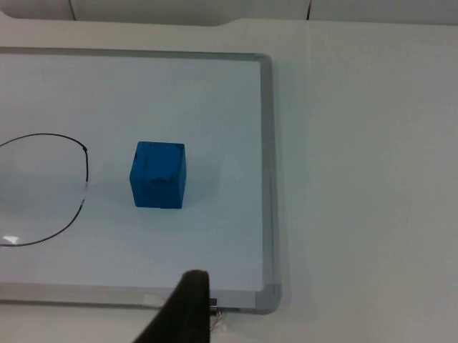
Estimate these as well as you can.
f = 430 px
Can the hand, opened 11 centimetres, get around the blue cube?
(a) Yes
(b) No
a
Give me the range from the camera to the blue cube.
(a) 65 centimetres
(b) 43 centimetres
b
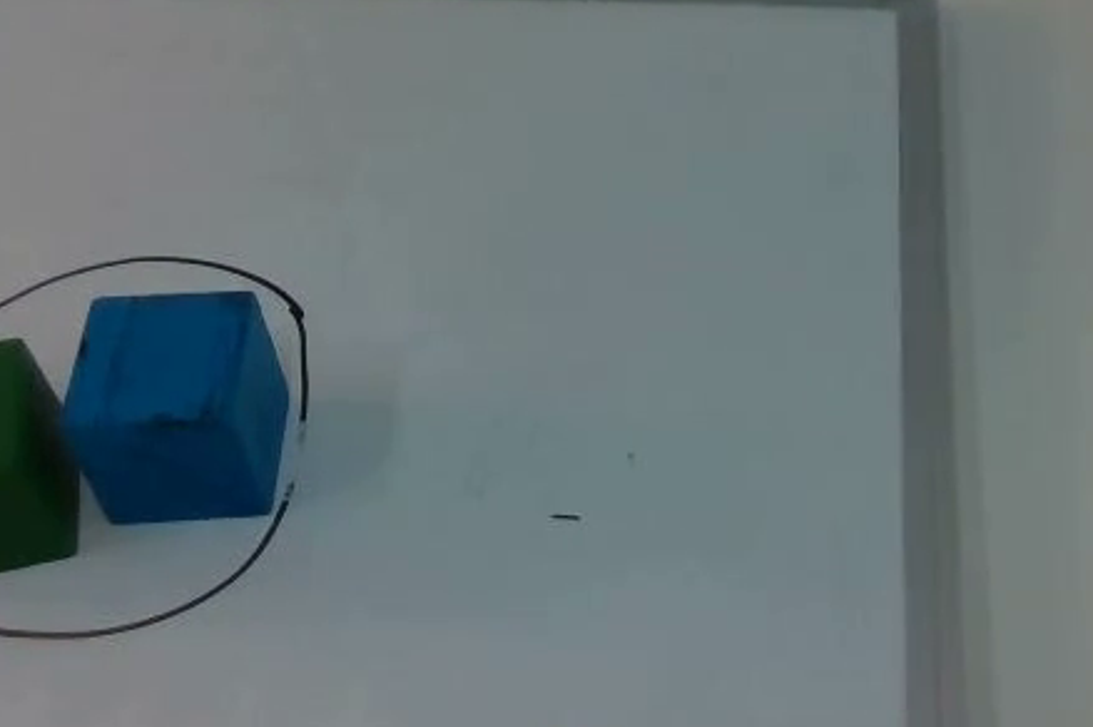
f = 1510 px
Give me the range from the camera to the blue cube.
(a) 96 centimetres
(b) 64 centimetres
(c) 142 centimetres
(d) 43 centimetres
d
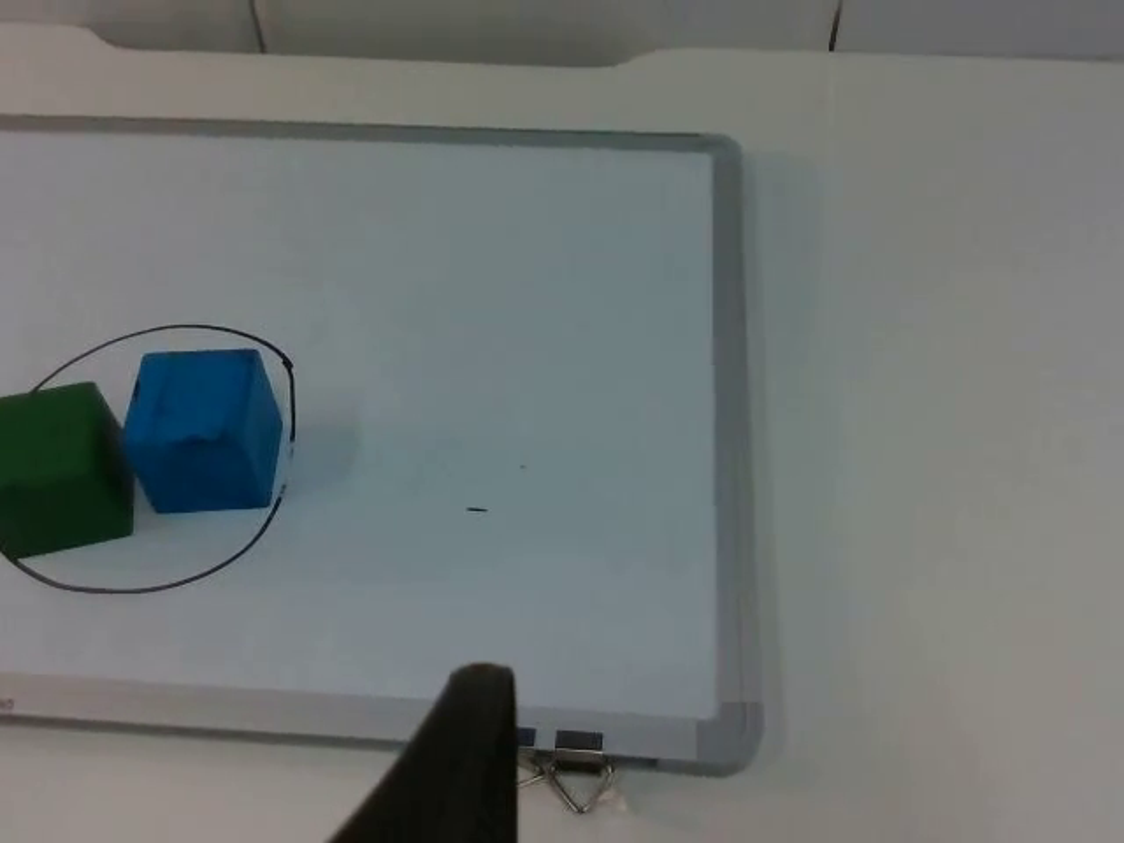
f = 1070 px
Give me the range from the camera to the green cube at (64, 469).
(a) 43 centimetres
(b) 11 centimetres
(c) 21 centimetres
a
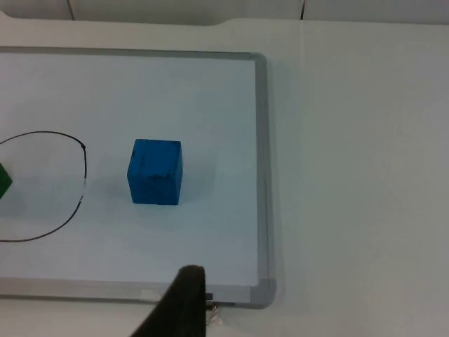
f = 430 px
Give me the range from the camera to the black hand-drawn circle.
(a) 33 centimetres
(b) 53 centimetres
b
